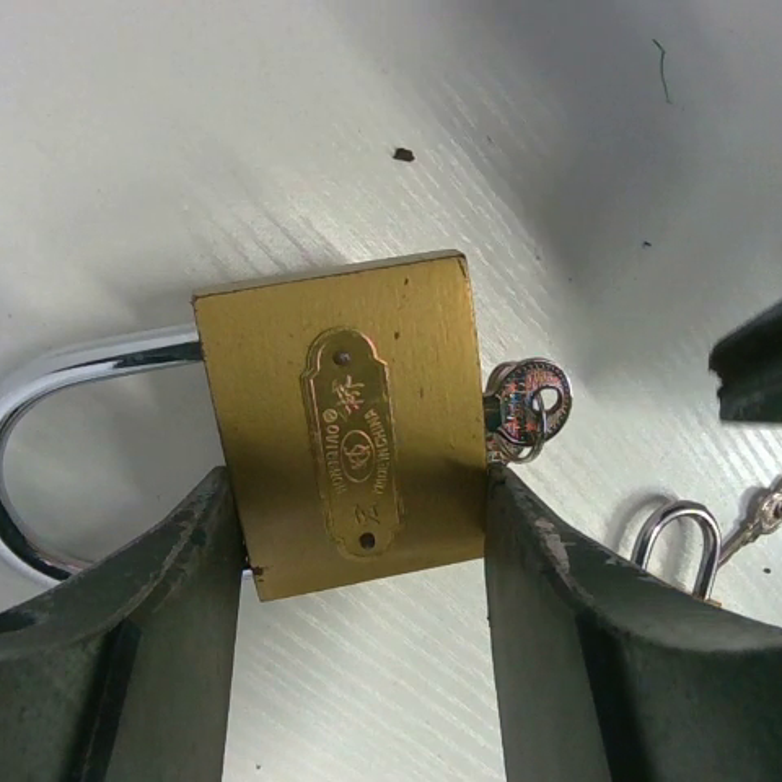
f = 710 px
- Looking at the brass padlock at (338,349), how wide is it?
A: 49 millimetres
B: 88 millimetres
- A
